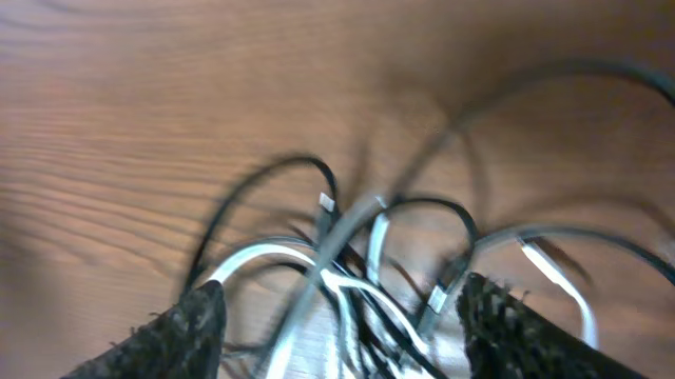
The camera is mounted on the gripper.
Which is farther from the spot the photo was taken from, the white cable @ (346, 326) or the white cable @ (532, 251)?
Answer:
Between the white cable @ (532, 251) and the white cable @ (346, 326), the one that lies farther from the camera is the white cable @ (346, 326).
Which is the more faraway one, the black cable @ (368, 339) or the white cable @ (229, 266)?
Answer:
Of the black cable @ (368, 339) and the white cable @ (229, 266), the one with the larger depth is the white cable.
